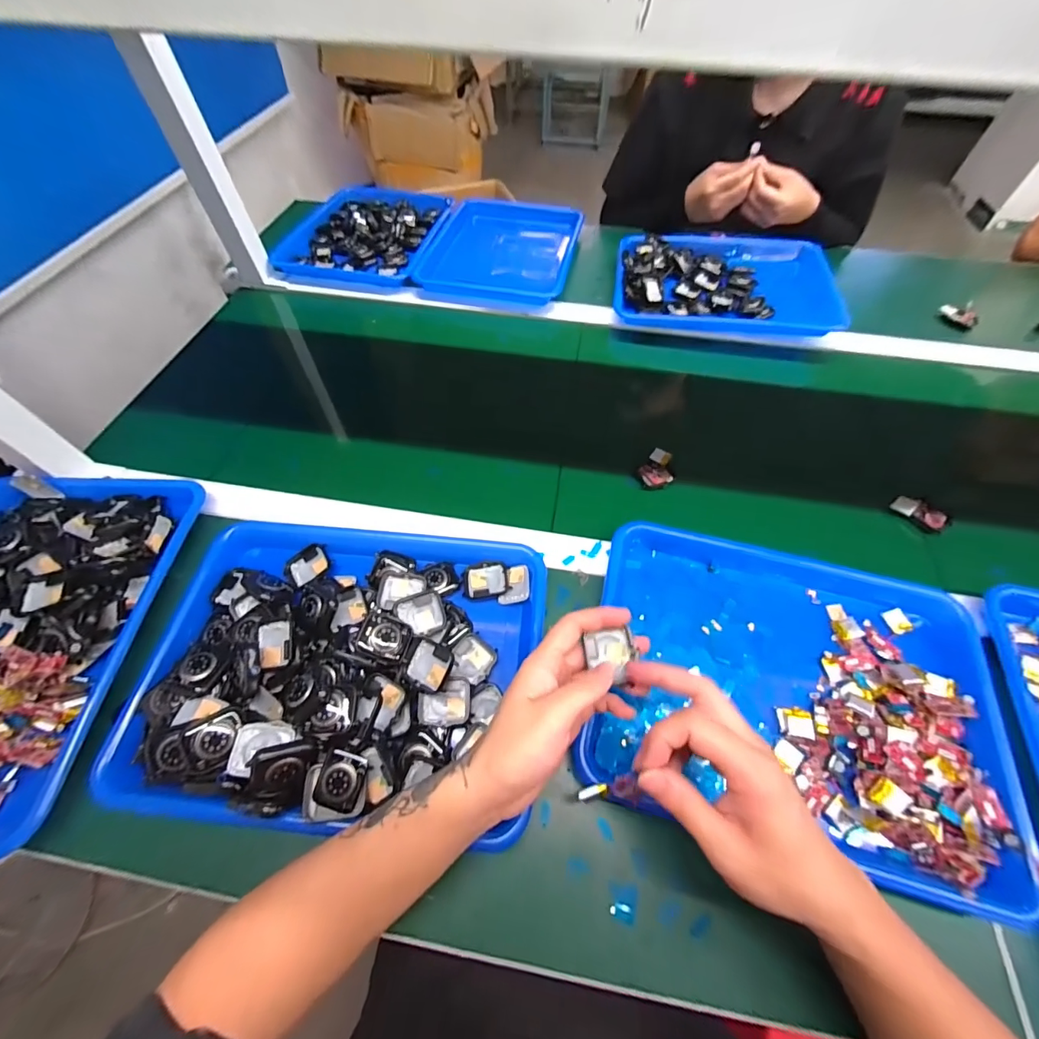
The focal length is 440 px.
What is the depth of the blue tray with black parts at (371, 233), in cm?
80.2
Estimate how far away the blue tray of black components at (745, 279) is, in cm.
72.4
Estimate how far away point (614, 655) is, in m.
0.316
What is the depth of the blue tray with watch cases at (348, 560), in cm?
37.8
